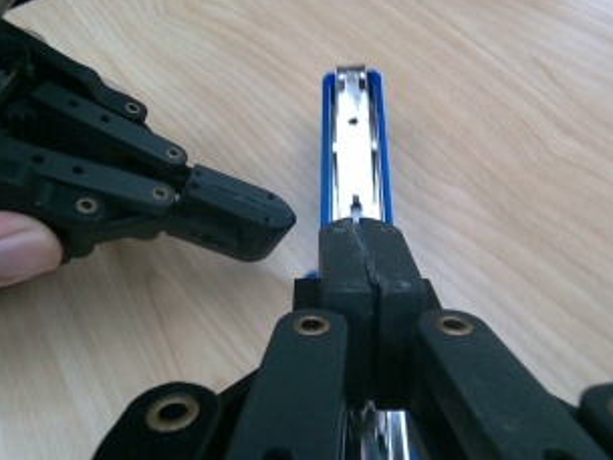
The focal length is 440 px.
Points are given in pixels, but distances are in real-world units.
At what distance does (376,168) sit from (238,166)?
81 millimetres

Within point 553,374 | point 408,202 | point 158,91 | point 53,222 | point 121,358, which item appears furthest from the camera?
point 158,91

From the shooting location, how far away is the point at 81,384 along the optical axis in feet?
0.554

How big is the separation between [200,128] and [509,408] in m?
0.214

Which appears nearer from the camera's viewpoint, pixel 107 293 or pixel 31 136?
pixel 31 136

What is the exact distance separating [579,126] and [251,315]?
17.8cm

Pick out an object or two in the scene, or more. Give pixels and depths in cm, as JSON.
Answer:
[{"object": "blue stapler", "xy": [353, 144], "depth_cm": 16.7}]

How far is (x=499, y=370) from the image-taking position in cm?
5.8

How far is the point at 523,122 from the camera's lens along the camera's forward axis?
0.693 ft

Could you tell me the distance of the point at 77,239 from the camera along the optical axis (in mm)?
124

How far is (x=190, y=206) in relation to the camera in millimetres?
142

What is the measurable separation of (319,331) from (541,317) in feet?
0.423

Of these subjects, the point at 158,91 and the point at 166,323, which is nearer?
the point at 166,323

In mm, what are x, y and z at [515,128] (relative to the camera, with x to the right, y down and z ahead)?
(102, -50, 210)

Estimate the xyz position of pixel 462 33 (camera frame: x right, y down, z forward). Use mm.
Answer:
(91, -115, 252)

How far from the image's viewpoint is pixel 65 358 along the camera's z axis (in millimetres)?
175

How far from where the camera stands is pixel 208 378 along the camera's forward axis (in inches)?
6.45

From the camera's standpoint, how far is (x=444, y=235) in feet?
0.604
